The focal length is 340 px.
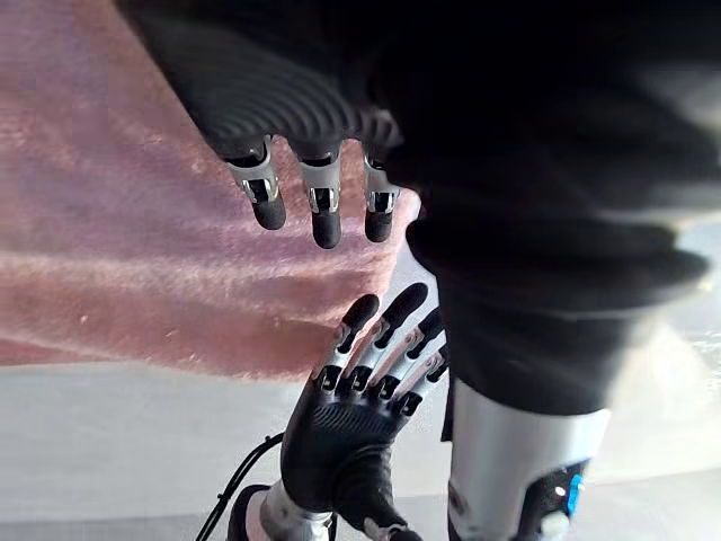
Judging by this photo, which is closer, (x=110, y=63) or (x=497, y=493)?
(x=497, y=493)

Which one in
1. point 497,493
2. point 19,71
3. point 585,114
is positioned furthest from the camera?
point 19,71

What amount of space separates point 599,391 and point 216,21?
0.334ft

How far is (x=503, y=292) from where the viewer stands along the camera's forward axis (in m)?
0.06

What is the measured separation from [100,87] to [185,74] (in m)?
0.12

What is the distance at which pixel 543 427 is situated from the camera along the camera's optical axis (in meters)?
0.08

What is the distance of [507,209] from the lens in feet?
0.18

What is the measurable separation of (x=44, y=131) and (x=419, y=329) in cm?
21.5

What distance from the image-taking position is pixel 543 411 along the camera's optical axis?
7.8 cm

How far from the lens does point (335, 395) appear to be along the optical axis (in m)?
0.21

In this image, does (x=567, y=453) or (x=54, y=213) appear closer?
(x=567, y=453)

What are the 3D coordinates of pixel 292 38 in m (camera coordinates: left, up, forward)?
(0.015, 0.046, 0.064)

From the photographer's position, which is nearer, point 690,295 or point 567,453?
point 690,295

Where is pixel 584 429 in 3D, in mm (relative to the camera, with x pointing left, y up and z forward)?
(-48, -33, 77)

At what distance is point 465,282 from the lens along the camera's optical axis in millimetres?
67

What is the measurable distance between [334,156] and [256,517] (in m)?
0.27

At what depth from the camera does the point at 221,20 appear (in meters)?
0.06

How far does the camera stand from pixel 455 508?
0.12 metres

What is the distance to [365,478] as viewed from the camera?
21.5 centimetres

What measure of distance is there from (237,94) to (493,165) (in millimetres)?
66

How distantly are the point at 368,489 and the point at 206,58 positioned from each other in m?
0.22

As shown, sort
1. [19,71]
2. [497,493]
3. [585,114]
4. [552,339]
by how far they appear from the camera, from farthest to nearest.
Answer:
[19,71]
[497,493]
[552,339]
[585,114]

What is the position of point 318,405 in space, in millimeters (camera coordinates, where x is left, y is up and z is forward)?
(34, -75, 212)
